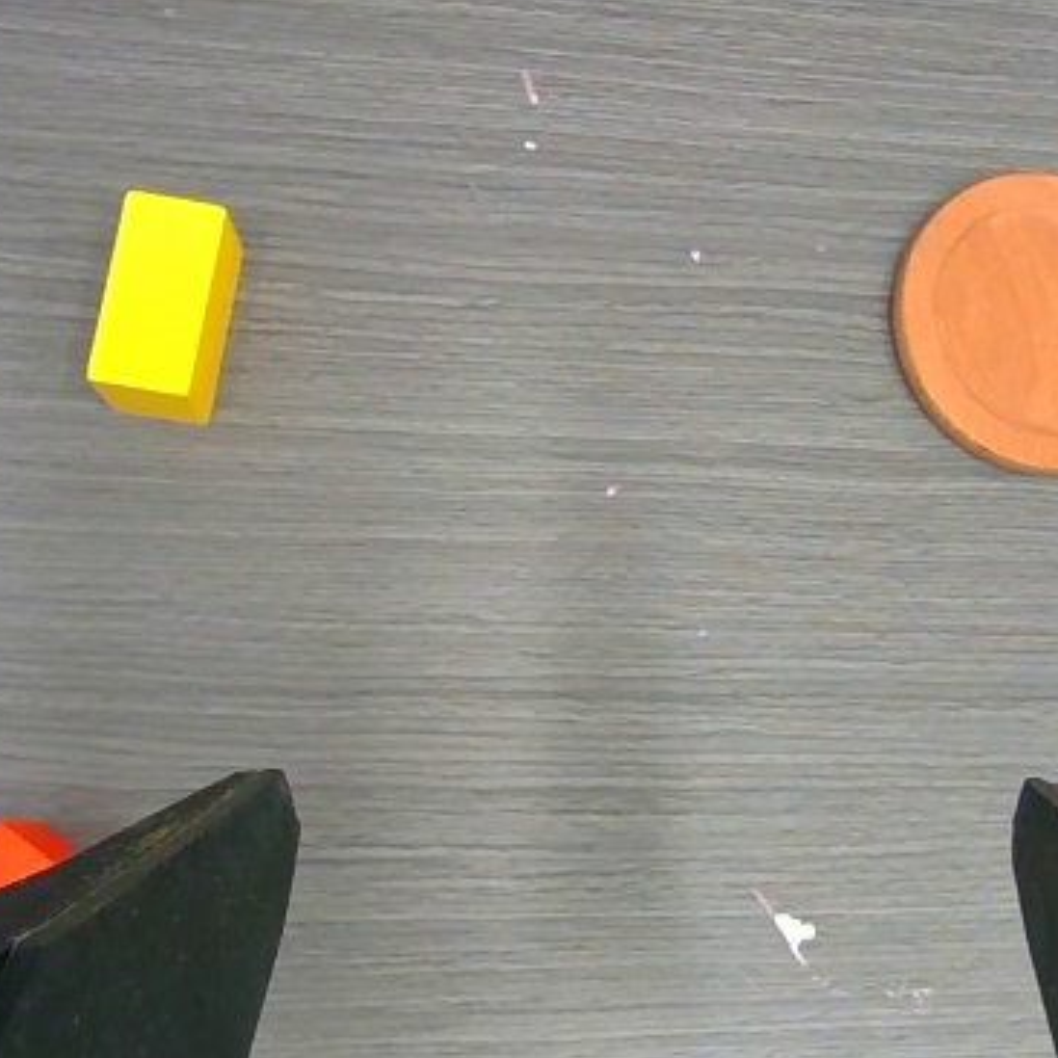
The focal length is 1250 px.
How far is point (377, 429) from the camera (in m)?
0.334
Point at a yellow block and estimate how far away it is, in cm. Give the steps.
Pixel: (174, 252)
Opposite edges: (145, 413), (186, 201)
Span in the image = sqrt((186 - 145)^2 + (413 - 201)^2) = 216 px
Real span: about 5.4 cm
Depth = focal length * real span / span in the image = 1250 * 5.4 / 216 = 31.2 cm
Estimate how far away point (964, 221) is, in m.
0.360
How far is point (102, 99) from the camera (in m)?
0.336
